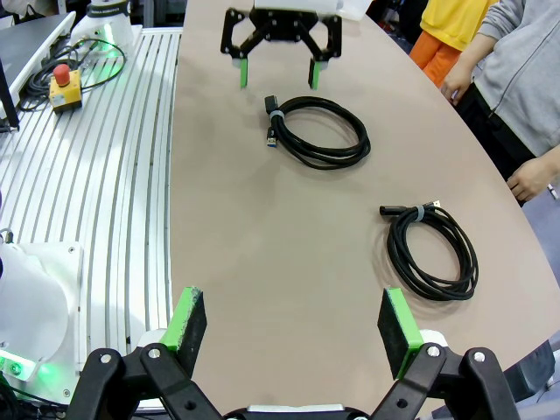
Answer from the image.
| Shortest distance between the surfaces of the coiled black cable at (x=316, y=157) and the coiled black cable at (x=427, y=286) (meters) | 0.072 |
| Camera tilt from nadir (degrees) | 38 |
